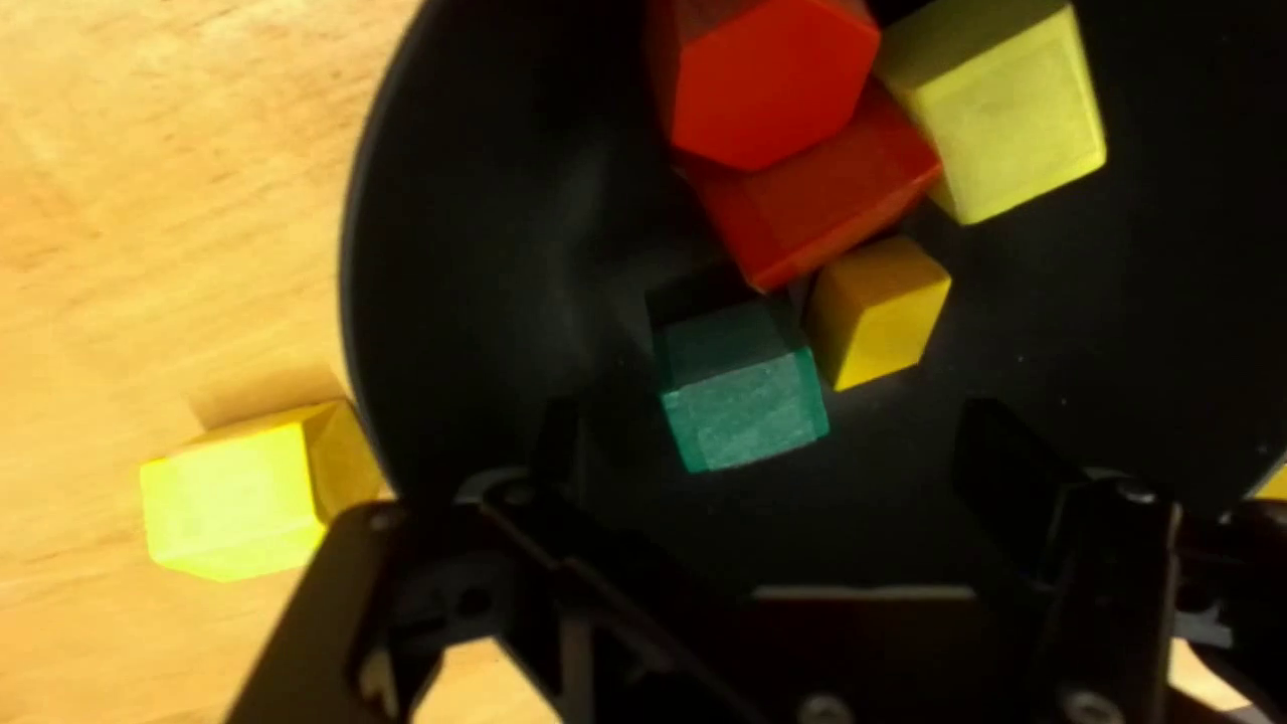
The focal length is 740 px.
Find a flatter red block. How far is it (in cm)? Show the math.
Location: (792, 212)
Endpoints: (718, 230), (910, 123)
Size in pixels = √((910 − 718)² + (230 − 123)²) = 220 px
True size ≈ 3.9 cm
Depth = focal length × true size / size in pixels = 740 × 3.9 / 220 = 13.1 cm
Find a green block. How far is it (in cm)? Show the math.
Location: (735, 358)
Endpoints: (663, 407), (813, 363)
Size in pixels = √((813 − 663)² + (407 − 363)²) = 156 px
True size ≈ 3.2 cm
Depth = focal length × true size / size in pixels = 740 × 3.2 / 156 = 15.2 cm
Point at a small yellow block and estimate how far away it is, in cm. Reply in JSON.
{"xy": [980, 61], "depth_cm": 12.3}
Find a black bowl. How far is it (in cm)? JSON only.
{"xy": [525, 219], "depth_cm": 15.6}
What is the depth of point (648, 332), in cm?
18.4
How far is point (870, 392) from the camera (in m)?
0.186
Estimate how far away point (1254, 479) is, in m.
0.134
